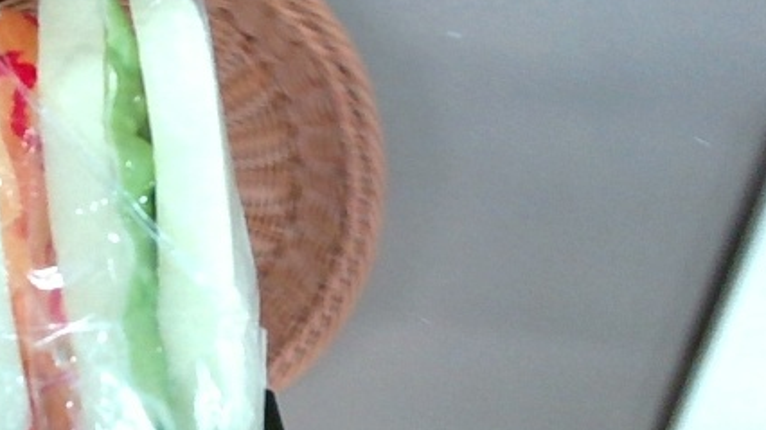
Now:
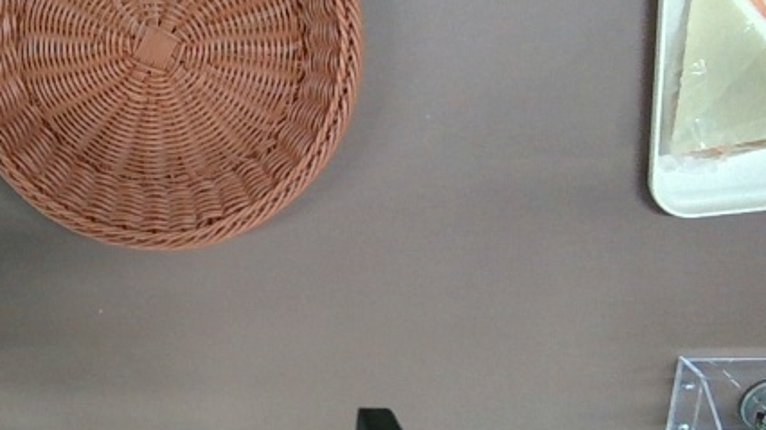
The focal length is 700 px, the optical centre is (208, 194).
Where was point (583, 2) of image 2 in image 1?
[654, 228]
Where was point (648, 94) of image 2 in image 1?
[696, 347]
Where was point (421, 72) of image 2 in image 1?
[433, 268]
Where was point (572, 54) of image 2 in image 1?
[622, 285]
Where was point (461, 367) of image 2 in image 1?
out of view
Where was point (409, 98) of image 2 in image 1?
[409, 294]
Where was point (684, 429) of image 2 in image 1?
out of view
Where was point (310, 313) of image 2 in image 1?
out of view
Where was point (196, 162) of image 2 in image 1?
hidden
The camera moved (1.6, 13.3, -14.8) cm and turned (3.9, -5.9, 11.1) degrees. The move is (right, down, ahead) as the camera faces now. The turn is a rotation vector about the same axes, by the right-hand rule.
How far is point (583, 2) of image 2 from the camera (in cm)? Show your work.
In image 1: (654, 228)
Lens distortion: small
Corrected for the turn = (654, 228) rotated by (-3.9, 5.9, -11.1) degrees = (766, 179)
Shift in x = 766 - 583 = 183 px
Pixels from centre = 766 - 208 = 558 px
Depth = (focal length * move right - pixels from centre * move ahead) / shift = (700 * 1.6 - 558 * (-14.8)) / 183 = (1120 - (-8258.4)) / 183 = 9378.4 / 183 = 51.2 cm
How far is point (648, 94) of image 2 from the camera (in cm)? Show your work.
In image 1: (696, 347)
Lens distortion: small
Corrected for the turn = (696, 347) rotated by (-3.9, 5.9, -11.1) degrees = (847, 298)
Shift in y = 298 - 94 = 204 px
Pixels from centre = 298 - 194 = 104 px
Depth = (focal length * move down - pixels from centre * move ahead) / shift = (700 * 13.3 - 104 * (-14.8)) / 204 = (9310 - (-1539.2)) / 204 = 10849.2 / 204 = 53.2 cm
